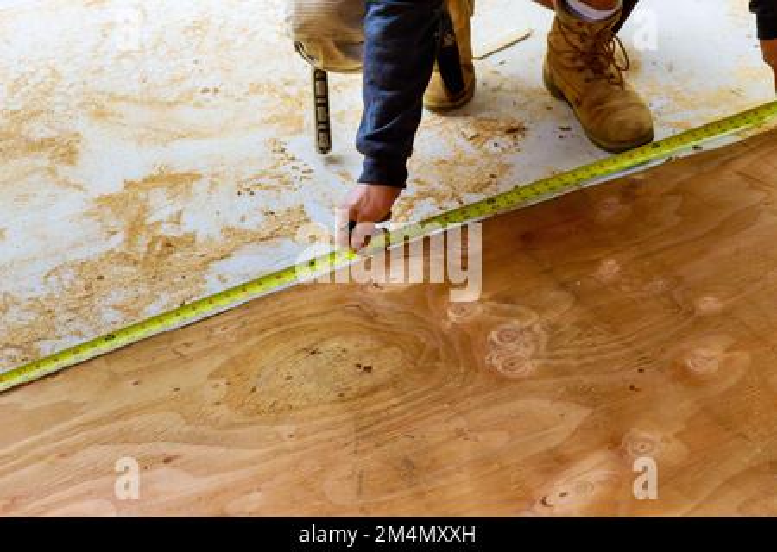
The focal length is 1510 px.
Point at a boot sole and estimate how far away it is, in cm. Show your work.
Position in the image: (593, 138)
Endpoints: (543, 80), (632, 149)
Span in pixels = √((632 − 543)² + (149 − 80)²) = 113 px
Physical span ≈ 24.0 cm
Distance from the camera = focal length × physical span ÷ span in pixels = 1510 × 24.0 ÷ 113 = 320.7 cm
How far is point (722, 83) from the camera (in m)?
3.327
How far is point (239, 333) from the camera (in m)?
2.563
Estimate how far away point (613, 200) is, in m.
2.743
